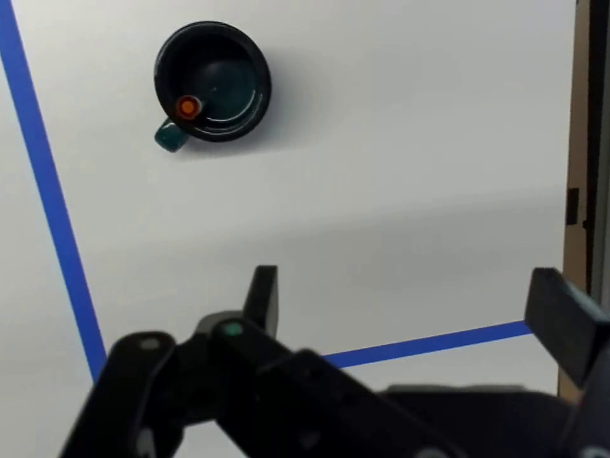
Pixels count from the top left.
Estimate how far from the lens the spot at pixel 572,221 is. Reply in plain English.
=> Approximately 155.1 cm.
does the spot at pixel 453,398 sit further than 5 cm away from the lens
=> yep
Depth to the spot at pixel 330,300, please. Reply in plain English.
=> It's about 59.4 cm away.
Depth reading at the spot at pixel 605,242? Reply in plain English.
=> 154.0 cm from the camera.
